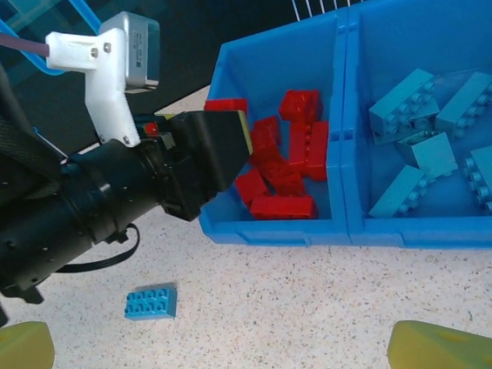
Q: Compute the left/right, up/down and forward/back components of the move to the light blue eight-stud lego at pixel x=392, y=112, in the hand frame. I need it in mm. Tell me briefly.
A: About 171mm to the right, 13mm up and 273mm forward.
Q: How far would my fingertips travel in a straight line to get to the blue brick at pixel x=156, y=304 in mm? Tell me briefly.
A: Around 331mm, I'd say.
Q: left or right of the gripper, the red lego at pixel x=266, y=208? Answer in a sentence.
A: I'd say right.
Q: Along the gripper's forward direction, how far do the fingertips have left to the red lego at pixel x=266, y=208 in mm? Tell me briefly.
A: Looks like 250mm.
